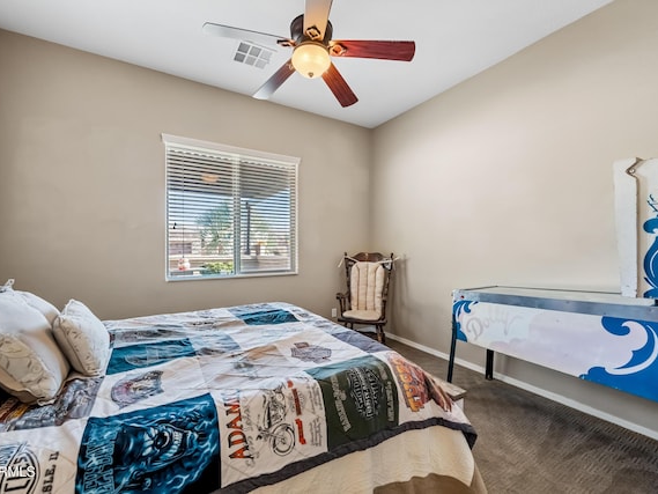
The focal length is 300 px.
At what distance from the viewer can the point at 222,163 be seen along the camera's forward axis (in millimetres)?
3290

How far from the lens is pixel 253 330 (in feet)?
6.39

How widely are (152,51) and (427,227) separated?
3.22m

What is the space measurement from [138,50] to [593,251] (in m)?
4.02

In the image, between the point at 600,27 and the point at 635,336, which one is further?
the point at 600,27

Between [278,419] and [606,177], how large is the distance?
2681 millimetres

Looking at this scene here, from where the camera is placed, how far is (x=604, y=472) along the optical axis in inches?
66.6

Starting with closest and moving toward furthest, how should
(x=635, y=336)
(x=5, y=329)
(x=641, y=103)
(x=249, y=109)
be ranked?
(x=5, y=329), (x=635, y=336), (x=641, y=103), (x=249, y=109)

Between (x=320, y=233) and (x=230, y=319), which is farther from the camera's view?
(x=320, y=233)

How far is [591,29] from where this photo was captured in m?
2.25

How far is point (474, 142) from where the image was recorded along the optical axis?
9.93 feet

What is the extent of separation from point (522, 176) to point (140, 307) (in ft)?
12.1

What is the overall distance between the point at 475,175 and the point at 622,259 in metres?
1.37

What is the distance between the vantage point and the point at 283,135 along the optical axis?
360 cm

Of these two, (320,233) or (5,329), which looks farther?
(320,233)

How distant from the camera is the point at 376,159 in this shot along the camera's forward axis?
4.24 metres

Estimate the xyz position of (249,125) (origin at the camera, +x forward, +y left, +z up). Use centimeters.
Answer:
(337, 91, 137)

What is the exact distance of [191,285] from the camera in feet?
10.1

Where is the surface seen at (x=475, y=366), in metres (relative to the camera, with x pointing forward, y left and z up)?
(3.01, -1.45, -1.18)

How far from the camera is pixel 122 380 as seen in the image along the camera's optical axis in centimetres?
125

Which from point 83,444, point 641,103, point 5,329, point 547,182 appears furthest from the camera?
point 547,182

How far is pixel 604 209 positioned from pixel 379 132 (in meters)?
2.72

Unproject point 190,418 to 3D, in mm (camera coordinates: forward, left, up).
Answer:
(993, 465, -572)
